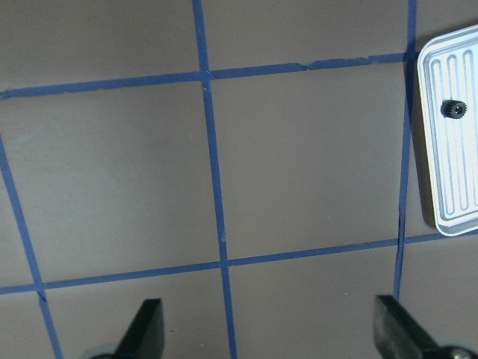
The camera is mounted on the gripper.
Determine if the end effector, advanced 40 cm along its pointing direction, would still be short of the ribbed metal tray @ (x=447, y=65). no
Determine if the end effector, advanced 16 cm along its pointing direction, would still be short of the small dark bearing gear @ (x=453, y=108). yes
In the left-right direction, how far is the small dark bearing gear @ (x=453, y=108) from the fingers? Measure in cm. 24.4 right
How far should you strafe to line up with the ribbed metal tray @ (x=447, y=65)? Measure in cm. 23.3 right
